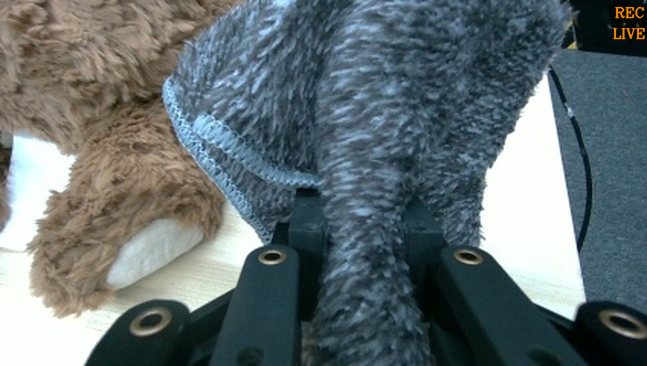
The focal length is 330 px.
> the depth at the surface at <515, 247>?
roughly 18.1 cm
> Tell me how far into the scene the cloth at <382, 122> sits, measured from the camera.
roughly 7.8 cm
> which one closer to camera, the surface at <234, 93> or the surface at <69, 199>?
the surface at <234, 93>
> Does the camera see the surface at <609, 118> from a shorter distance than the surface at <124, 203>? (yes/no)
no
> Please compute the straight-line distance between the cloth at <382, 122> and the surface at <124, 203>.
roughly 13.2 cm
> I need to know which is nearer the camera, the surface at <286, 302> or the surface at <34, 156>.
the surface at <286, 302>
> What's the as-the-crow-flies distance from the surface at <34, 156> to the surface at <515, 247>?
roughly 30.6 cm
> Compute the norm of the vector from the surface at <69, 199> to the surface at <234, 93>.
roughly 11.7 cm
